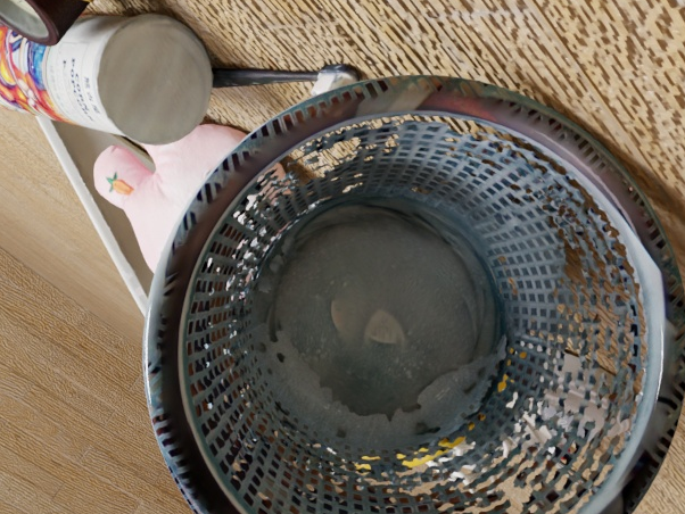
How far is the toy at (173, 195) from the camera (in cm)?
70.9
